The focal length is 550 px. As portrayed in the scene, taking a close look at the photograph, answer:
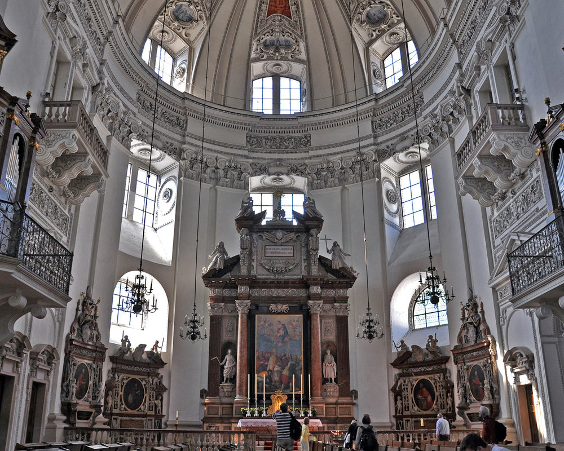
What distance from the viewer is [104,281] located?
16.5m

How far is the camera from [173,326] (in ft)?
59.9

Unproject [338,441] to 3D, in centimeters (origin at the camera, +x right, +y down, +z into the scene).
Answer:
(134, 518, 1307)

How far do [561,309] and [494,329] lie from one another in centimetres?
452

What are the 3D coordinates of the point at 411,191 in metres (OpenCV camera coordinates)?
(4.91, -1.27, 20.70)

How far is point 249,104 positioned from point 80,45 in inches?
367

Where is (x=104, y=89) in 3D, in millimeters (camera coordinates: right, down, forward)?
(-5415, -4145, 16609)

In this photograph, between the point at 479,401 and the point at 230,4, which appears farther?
the point at 230,4

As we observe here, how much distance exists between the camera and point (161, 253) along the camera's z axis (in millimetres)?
19422

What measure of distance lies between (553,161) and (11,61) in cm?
1037

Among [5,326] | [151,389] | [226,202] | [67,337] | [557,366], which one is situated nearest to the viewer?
[5,326]

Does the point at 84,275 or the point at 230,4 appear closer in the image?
the point at 84,275

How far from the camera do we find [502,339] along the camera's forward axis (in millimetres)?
13594

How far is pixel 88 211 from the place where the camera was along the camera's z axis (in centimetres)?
1558

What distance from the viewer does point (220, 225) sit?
804 inches

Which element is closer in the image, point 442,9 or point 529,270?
point 529,270

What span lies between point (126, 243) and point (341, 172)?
847 cm

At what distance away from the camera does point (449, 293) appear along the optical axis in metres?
16.9

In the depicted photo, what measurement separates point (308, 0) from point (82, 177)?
13388 millimetres

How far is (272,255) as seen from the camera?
18719mm

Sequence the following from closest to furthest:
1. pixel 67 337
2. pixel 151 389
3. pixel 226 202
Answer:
pixel 67 337 < pixel 151 389 < pixel 226 202

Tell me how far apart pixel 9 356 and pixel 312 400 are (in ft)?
29.8

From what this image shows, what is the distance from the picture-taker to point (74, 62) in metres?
14.6
